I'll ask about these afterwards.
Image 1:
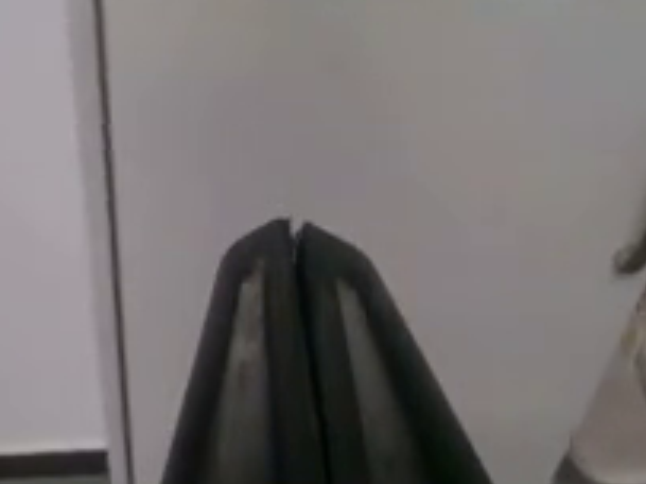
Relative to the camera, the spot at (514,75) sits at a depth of three hundred ninety-nine millimetres.
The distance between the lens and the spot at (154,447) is five hundred thirty-three millimetres.
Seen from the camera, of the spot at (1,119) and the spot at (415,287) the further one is the spot at (1,119).
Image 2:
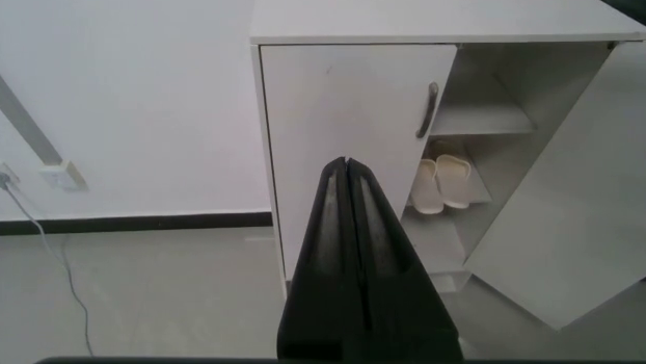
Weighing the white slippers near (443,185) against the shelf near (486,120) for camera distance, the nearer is the shelf.
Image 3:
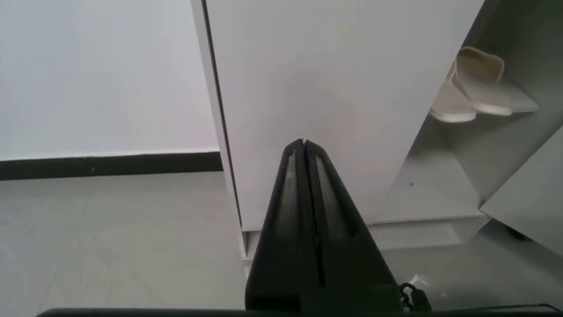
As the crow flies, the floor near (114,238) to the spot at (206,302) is two hundred seventy-four millimetres.
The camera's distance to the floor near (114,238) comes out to six hundred seventy-six millimetres.
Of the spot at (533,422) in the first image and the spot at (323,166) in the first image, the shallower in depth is the spot at (323,166) in the first image.
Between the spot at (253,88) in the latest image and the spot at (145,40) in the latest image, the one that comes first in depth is the spot at (253,88) in the latest image.
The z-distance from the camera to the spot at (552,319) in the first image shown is five hundred eleven millimetres.
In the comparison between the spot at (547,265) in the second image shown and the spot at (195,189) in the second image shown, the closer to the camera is the spot at (547,265) in the second image shown.
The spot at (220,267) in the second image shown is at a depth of one thousand forty-nine millimetres.
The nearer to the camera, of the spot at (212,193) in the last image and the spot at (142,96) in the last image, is the spot at (142,96) in the last image.
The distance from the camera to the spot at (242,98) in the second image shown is seven hundred eighty-five millimetres.
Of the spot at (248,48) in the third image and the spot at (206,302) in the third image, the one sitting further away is the spot at (206,302) in the third image.
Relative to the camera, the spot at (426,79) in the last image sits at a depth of three hundred eleven millimetres.
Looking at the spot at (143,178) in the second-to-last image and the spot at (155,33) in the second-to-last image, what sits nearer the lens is the spot at (155,33) in the second-to-last image.
